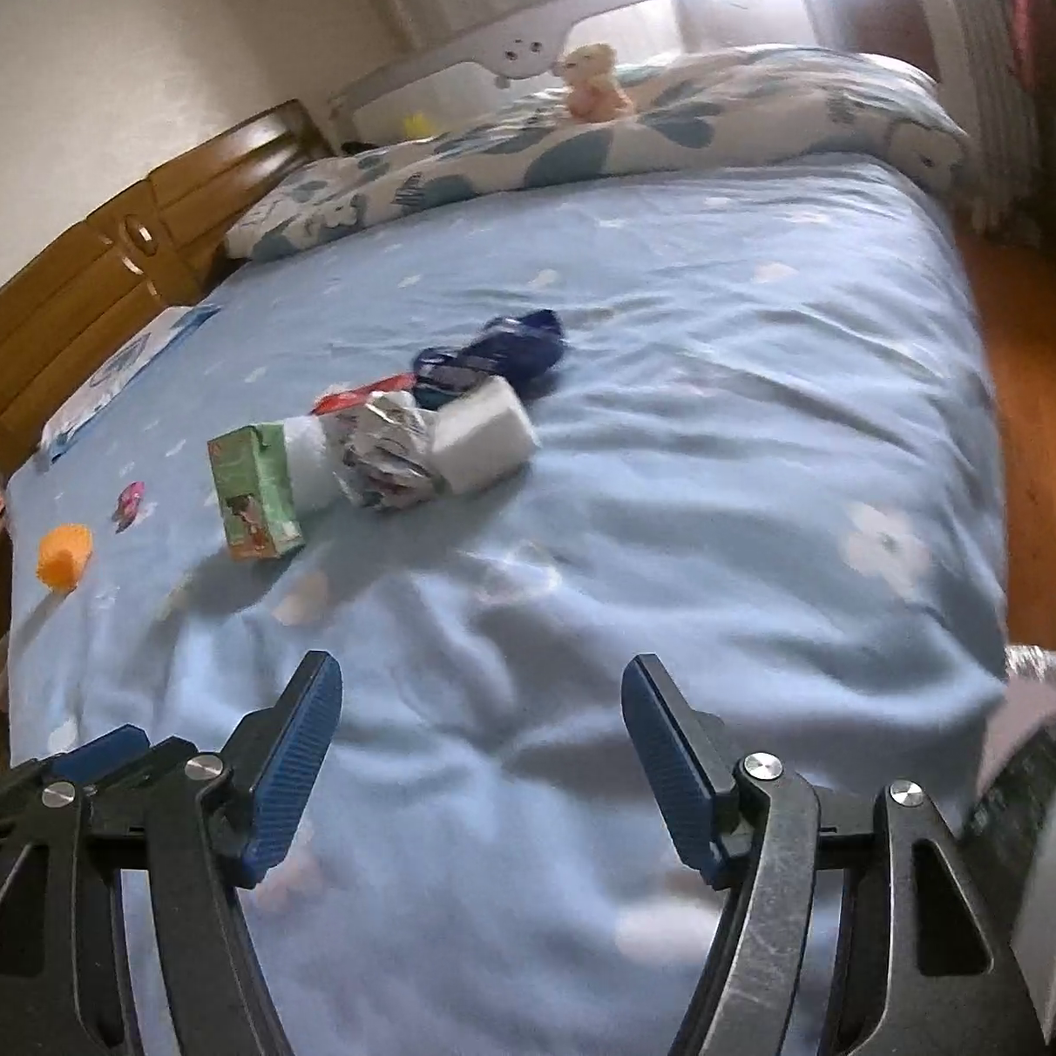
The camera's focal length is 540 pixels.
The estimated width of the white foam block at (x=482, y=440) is 5.2 cm.
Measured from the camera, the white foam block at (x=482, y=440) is 25.8 cm away.
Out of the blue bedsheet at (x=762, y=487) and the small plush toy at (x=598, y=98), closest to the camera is the blue bedsheet.
